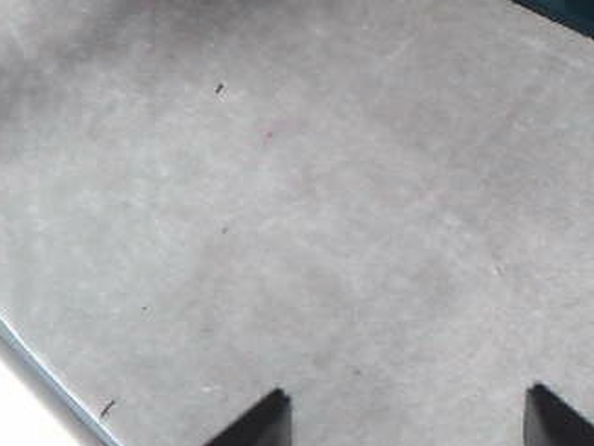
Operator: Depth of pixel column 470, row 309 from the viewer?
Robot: Approximately 31.4 cm
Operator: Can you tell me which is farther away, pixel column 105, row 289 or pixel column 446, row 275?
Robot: Pixel column 105, row 289
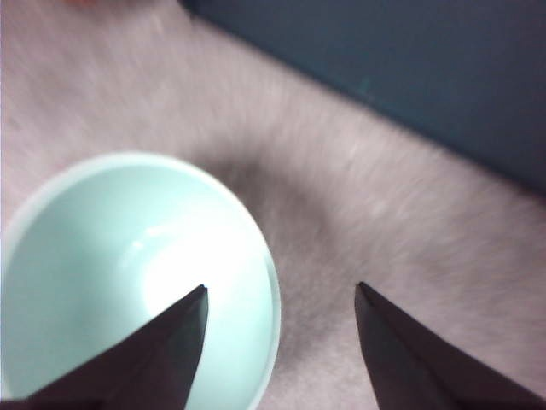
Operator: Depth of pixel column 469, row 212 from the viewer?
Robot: Approximately 17.9 cm
